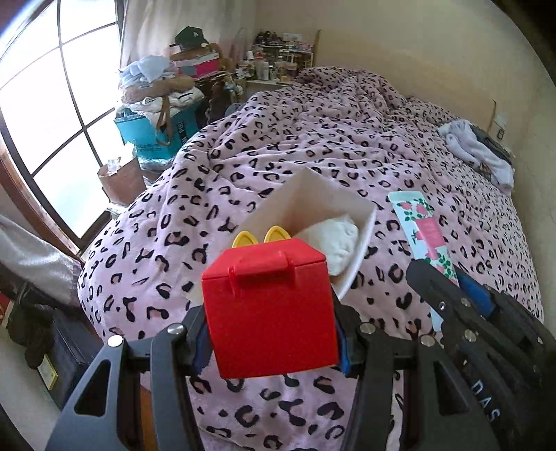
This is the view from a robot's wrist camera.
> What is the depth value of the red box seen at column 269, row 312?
Roughly 3.0in.
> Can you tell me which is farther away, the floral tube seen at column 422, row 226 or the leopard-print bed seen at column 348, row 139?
The leopard-print bed.
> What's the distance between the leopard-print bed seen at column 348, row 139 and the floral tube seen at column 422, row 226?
Roughly 25.8in.
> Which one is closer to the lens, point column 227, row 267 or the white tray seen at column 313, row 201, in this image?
Point column 227, row 267.
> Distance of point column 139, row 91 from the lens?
Roughly 25.7in.
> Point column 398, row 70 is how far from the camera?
Roughly 41.7in.
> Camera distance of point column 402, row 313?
Roughly 12.4in.
